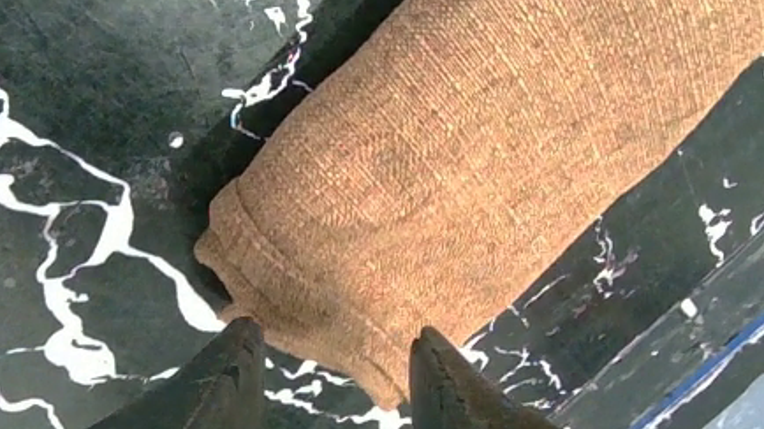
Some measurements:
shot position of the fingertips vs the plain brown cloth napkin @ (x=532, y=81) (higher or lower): lower
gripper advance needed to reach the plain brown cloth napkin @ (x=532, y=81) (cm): 3.6
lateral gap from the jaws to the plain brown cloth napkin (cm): 3.8 to the right
